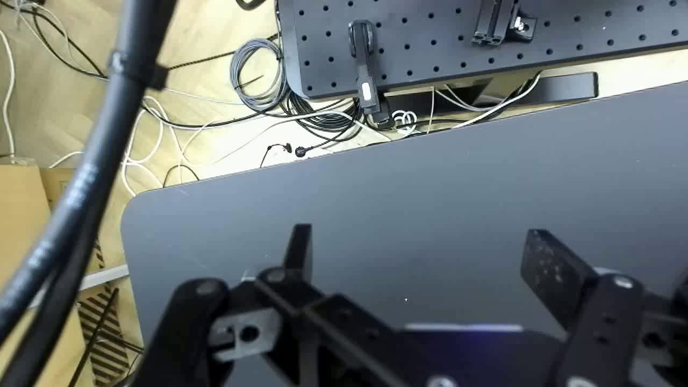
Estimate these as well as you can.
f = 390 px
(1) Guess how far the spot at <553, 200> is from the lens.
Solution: around 17.8 in
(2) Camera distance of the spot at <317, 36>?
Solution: around 20.3 in
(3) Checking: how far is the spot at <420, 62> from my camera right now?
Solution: around 19.4 in
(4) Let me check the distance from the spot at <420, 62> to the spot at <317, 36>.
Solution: around 5.4 in
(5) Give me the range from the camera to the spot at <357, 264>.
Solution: around 19.7 in
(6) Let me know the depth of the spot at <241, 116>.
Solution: around 62.1 in
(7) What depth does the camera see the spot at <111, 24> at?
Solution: around 66.6 in
